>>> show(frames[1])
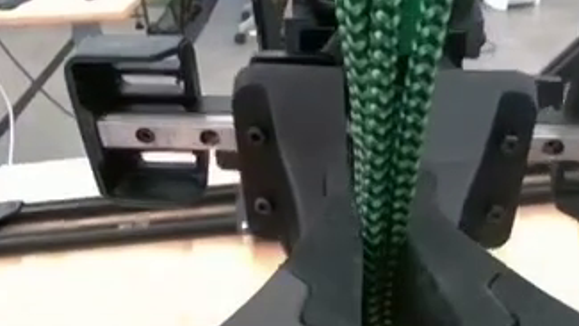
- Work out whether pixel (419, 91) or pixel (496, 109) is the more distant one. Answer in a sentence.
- Of pixel (419, 91) and pixel (496, 109), the more distant from the viewpoint is pixel (496, 109).
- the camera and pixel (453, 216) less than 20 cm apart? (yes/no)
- Yes
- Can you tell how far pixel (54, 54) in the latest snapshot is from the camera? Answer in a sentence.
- Pixel (54, 54) in the latest snapshot sits 345.7 cm from the camera.
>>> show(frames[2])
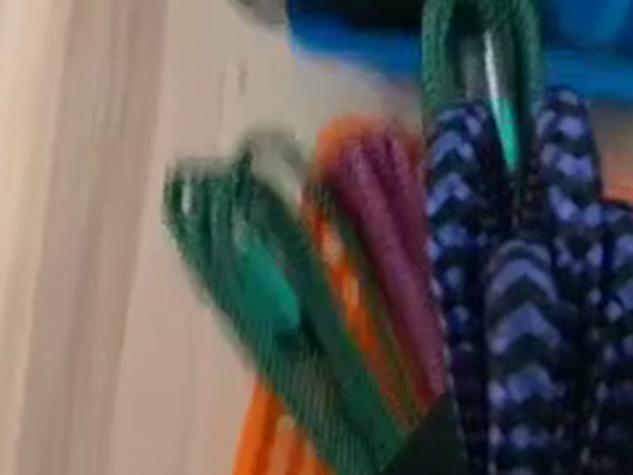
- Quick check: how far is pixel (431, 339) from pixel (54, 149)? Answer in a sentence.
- The straight-line distance between pixel (431, 339) and pixel (54, 149) is 13.6 cm.
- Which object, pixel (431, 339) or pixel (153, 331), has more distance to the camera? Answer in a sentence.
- Looking at pixel (431, 339) and pixel (153, 331), the one further back is pixel (153, 331).
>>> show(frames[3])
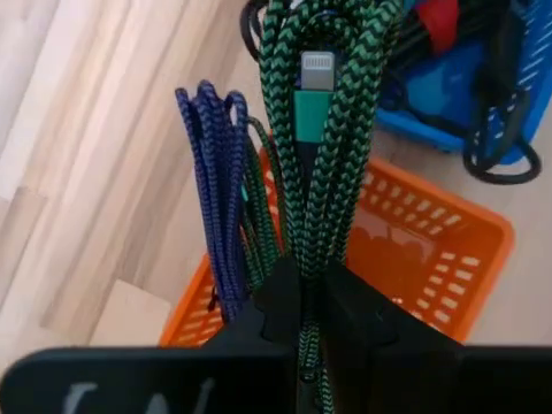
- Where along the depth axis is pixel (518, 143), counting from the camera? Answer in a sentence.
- Relative to the camera, pixel (518, 143) sits at a depth of 15.0 cm.
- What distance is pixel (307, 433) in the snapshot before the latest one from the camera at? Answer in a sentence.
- Pixel (307, 433) in the snapshot before the latest one appears at a camera distance of 16.7 cm.
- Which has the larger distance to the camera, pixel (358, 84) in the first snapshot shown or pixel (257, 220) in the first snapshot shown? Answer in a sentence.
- Out of pixel (358, 84) in the first snapshot shown and pixel (257, 220) in the first snapshot shown, the one further from the camera is pixel (257, 220) in the first snapshot shown.
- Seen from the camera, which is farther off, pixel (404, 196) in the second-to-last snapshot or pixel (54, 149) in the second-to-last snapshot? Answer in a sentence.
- As for pixel (404, 196) in the second-to-last snapshot and pixel (54, 149) in the second-to-last snapshot, the farther away is pixel (54, 149) in the second-to-last snapshot.
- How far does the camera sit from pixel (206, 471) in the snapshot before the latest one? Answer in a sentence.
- Looking through the camera, pixel (206, 471) in the snapshot before the latest one is about 23.3 cm away.
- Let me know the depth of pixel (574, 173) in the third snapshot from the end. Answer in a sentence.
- Relative to the camera, pixel (574, 173) in the third snapshot from the end sits at a depth of 18.1 cm.
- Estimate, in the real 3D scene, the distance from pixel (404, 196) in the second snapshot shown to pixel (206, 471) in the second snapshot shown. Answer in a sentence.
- As the crow flies, pixel (404, 196) in the second snapshot shown to pixel (206, 471) in the second snapshot shown is 10.7 cm.
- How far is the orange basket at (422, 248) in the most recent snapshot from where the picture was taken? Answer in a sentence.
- The orange basket at (422, 248) in the most recent snapshot is at a depth of 20.5 cm.
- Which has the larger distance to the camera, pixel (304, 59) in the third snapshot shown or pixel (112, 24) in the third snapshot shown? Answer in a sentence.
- Of pixel (304, 59) in the third snapshot shown and pixel (112, 24) in the third snapshot shown, the more distant from the viewpoint is pixel (112, 24) in the third snapshot shown.
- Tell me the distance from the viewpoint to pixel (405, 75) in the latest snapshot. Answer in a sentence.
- Looking through the camera, pixel (405, 75) in the latest snapshot is about 21.6 cm away.
